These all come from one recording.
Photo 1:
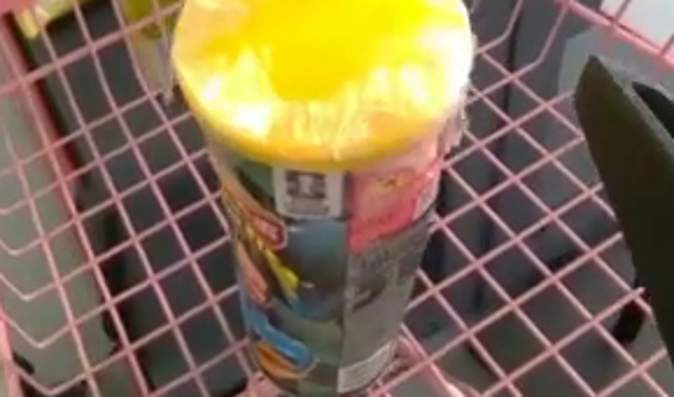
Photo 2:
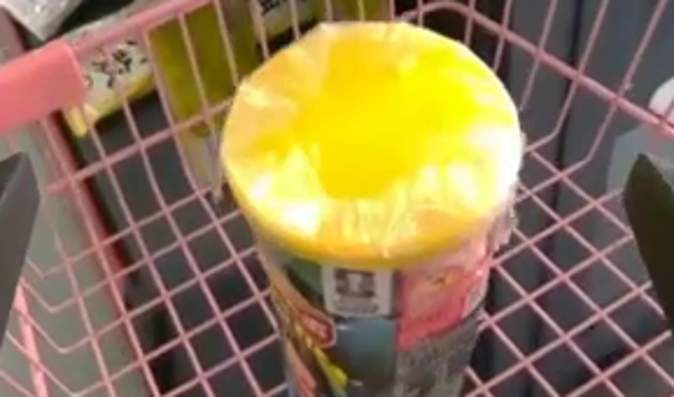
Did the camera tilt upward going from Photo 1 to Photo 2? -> Yes.
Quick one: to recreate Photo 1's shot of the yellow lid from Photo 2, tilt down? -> Yes.
